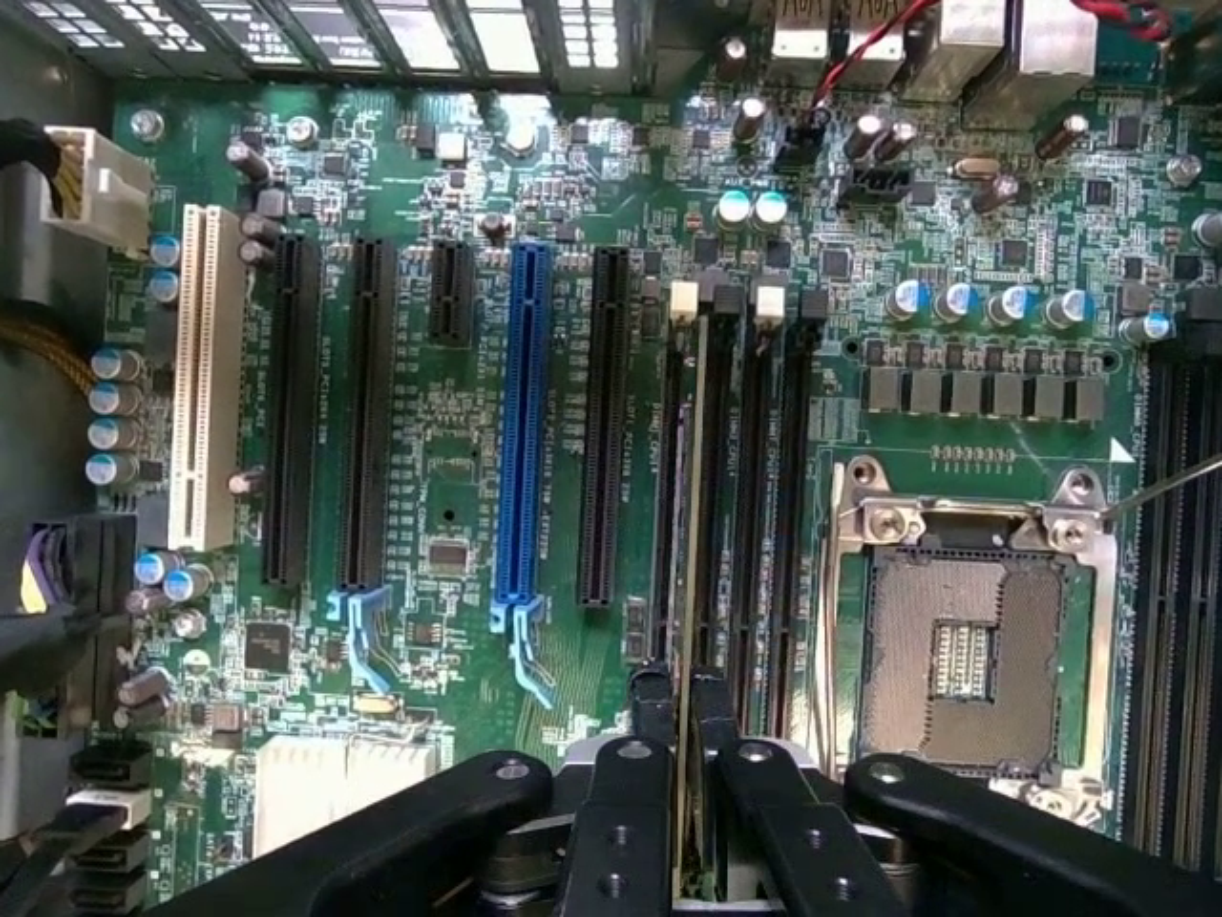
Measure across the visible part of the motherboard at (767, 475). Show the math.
Real size ≈ 27.2 cm
Edges: (102, 493), (1137, 465)
Size in pixels = √((1137 − 102)² + (493 − 465)²) = 1035 px
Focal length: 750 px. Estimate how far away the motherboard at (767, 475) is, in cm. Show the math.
Distance = focal length × real size ÷ size in pixels = 750 × 27.2 ÷ 1035 = 19.7 cm
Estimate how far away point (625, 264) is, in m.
0.19
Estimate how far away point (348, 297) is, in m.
0.20
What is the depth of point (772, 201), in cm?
18.6
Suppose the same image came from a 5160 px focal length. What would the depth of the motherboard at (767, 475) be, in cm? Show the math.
Distance = focal length × real size ÷ size in pixels = 5160 × 27.2 ÷ 1035 = 135.6 cm
